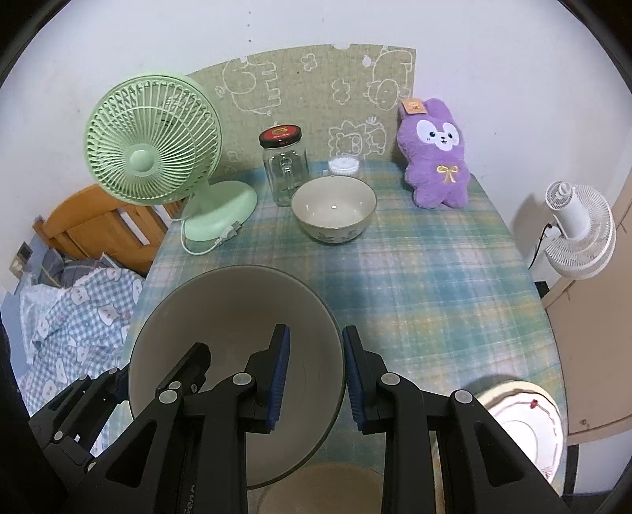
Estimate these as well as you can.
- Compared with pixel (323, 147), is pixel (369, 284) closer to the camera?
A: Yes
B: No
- A: Yes
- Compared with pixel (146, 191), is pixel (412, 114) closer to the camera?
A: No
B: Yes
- A: No
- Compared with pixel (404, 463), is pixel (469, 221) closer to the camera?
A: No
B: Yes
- A: No
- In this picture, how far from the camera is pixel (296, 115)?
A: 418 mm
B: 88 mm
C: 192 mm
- A: 418 mm
